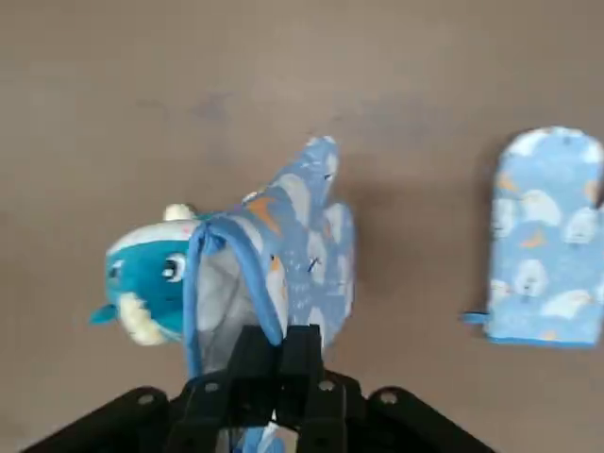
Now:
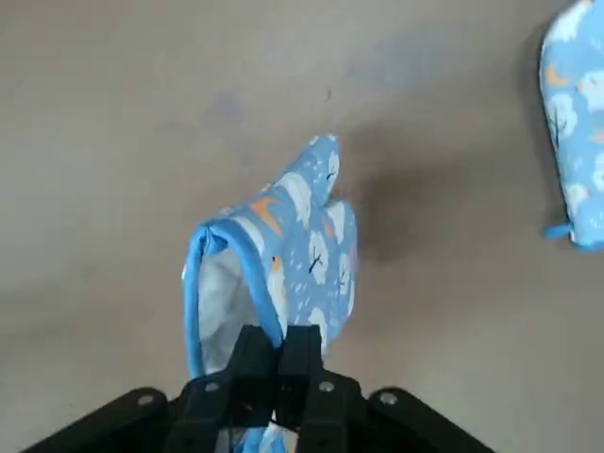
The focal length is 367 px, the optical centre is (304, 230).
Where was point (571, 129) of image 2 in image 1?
[506, 232]
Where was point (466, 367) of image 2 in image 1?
hidden
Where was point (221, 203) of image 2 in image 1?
[174, 193]
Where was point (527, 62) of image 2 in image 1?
[487, 163]
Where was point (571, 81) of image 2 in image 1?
[518, 190]
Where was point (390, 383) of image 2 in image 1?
hidden
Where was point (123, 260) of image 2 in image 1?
[45, 217]
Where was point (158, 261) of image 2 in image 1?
[83, 231]
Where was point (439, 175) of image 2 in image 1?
[388, 235]
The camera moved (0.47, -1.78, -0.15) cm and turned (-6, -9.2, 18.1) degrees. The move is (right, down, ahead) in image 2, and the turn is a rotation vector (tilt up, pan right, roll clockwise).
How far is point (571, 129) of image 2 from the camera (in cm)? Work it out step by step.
In image 1: (506, 232)
Lens distortion: small
Without the rotation = (506, 232) rotated by (6, 9.2, -18.1) degrees = (577, 111)
Disparity in y = 111 − 129 = -18 px
Pixels from centre = 111 − 230 = -119 px
Depth = (focal length × move down − pixels from centre × move ahead) / disparity = (367 × (-1.78) − (-119) × (-0.15)) / (-18) = (-653.26 − 17.85) / (-18) = -671.11 / (-18) = 37.3 cm
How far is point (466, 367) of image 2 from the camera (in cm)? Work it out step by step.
In image 1: hidden, so can't triangulate
Depth by eye ≈ 53.5 cm
